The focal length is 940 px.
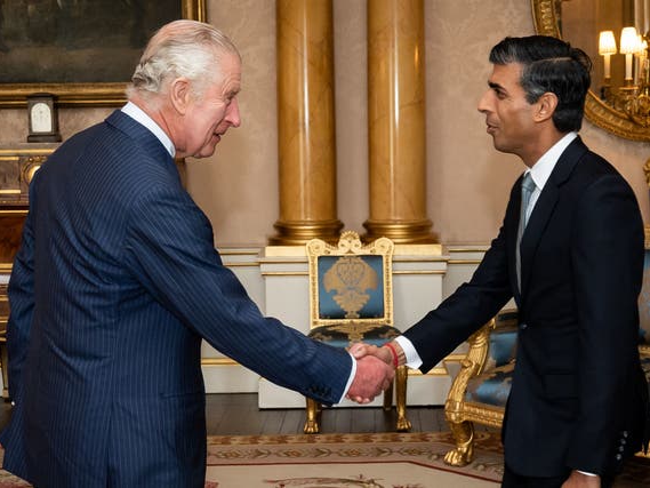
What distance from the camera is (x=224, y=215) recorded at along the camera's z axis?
6.63m

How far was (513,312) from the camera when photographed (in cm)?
500

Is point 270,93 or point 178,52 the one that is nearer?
point 178,52

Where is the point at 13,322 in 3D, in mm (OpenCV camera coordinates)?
(-804, 203, 2435)

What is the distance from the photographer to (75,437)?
2.05 meters

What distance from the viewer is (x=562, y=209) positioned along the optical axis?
7.44ft

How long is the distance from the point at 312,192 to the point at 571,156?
13.1 feet

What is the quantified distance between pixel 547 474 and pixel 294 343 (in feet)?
2.32

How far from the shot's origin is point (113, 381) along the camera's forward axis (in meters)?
2.03

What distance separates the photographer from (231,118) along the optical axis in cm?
234

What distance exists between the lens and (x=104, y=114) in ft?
21.4

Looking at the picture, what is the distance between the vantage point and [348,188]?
260 inches

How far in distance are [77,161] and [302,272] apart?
13.3ft

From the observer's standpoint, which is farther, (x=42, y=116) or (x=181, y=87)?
(x=42, y=116)

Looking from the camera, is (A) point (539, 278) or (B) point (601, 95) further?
(B) point (601, 95)

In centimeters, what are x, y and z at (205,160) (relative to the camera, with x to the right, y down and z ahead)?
(-84, -58, 658)

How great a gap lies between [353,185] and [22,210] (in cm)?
222

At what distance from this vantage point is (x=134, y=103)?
2.19m

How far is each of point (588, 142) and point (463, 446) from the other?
261 cm

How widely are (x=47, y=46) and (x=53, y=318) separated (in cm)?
470

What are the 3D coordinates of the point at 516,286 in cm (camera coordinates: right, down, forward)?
(51, 11, 250)
